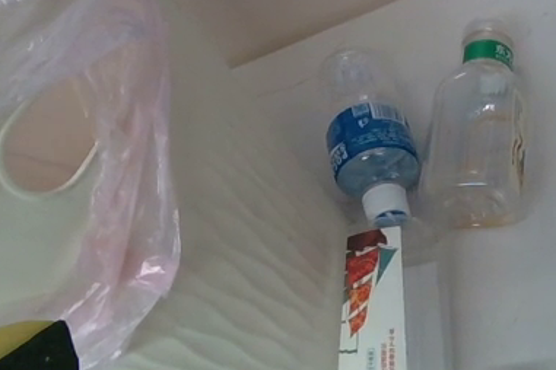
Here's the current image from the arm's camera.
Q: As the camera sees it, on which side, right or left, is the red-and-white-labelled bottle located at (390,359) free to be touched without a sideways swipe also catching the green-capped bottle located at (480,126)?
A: Left.
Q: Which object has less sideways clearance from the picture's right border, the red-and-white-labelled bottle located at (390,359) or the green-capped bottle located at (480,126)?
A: The green-capped bottle.
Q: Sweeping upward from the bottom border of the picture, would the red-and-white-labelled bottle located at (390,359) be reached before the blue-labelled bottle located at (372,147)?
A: Yes.
